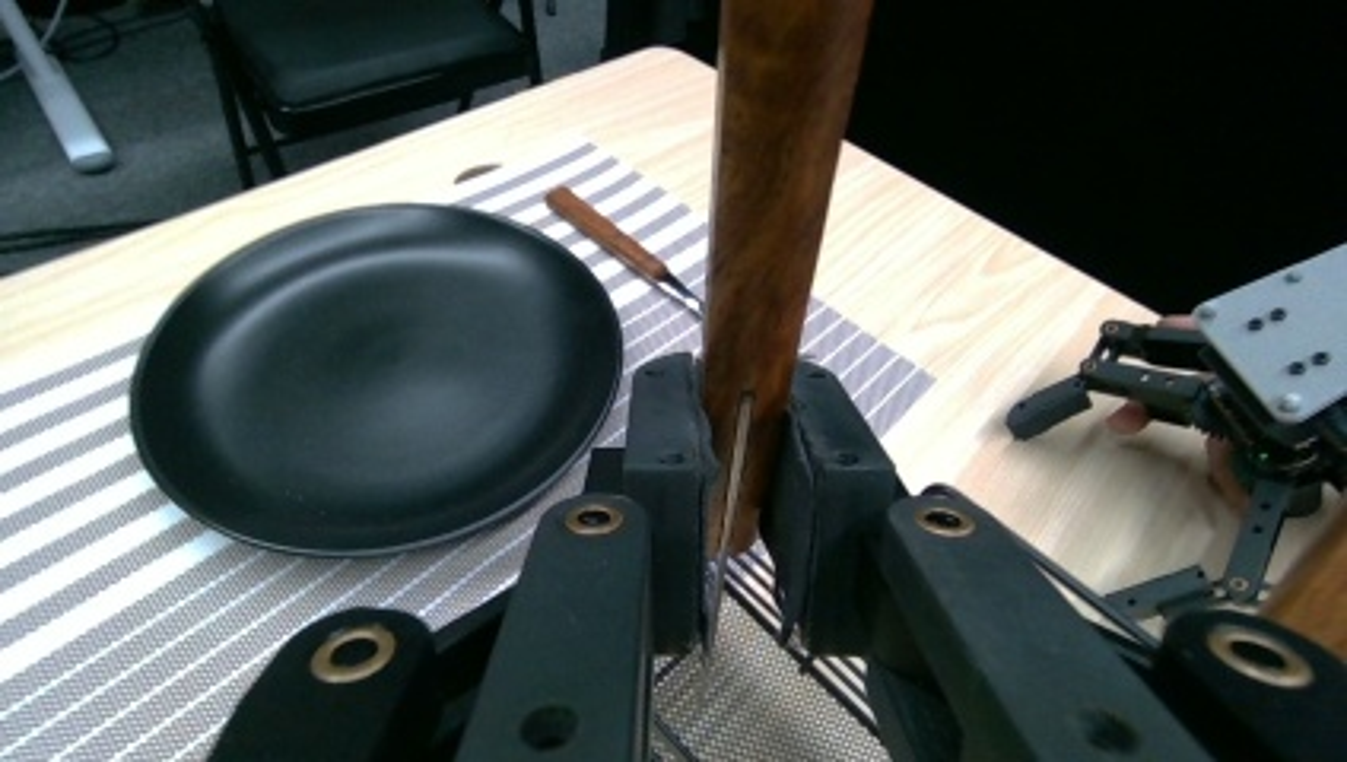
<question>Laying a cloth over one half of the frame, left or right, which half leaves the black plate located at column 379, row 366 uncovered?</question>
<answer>Right</answer>
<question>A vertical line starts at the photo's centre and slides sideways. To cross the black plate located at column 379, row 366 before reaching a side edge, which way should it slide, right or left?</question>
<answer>Left</answer>
